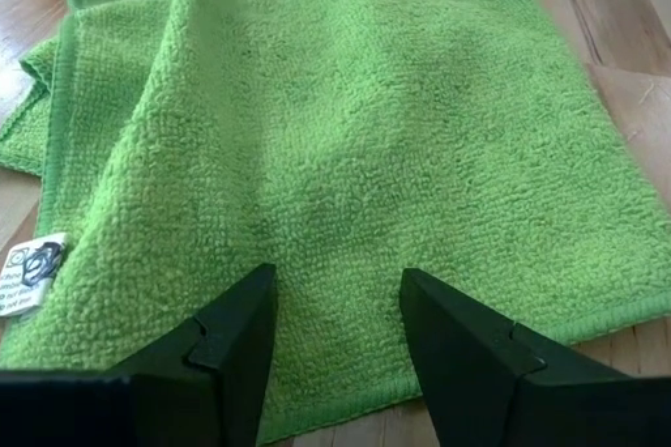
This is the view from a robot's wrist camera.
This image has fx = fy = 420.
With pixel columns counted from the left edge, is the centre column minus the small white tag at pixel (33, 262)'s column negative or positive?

positive

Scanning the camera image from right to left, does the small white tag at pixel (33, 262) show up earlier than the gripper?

no

